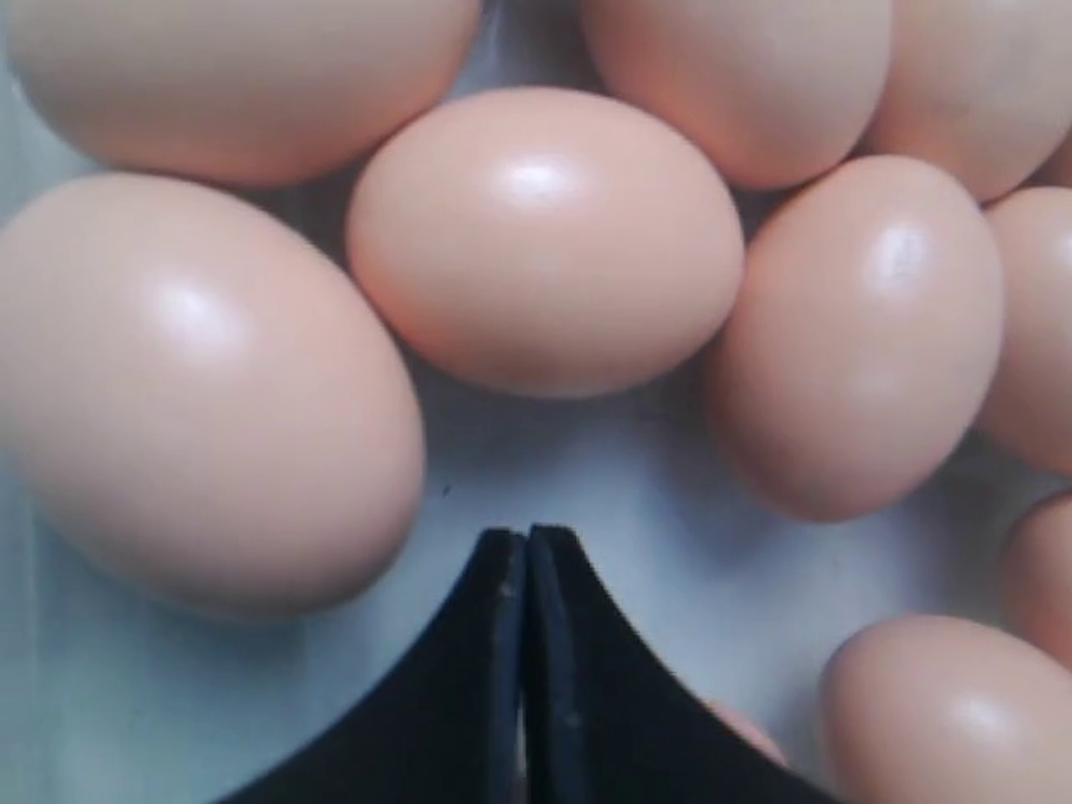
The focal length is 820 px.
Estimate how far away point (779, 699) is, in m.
0.162
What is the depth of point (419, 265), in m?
0.100
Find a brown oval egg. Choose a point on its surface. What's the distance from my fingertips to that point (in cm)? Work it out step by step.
Where the fingertips would meet: pixel (529, 586), depth ≈ 12.0 cm
Brown oval egg: pixel (210, 417), depth ≈ 8.4 cm
Ahead = object depth − fingertip depth = 8.4 − 12.0 = -3.6 cm
Right of the fingertips ≈ -3.2 cm
Down from the fingertips ≈ -2.7 cm
Distance = √(ahead² + right² + down²) = √((-3.6)² + (-3.2)² + (-2.7)²) = 5.5 cm
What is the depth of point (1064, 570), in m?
0.144
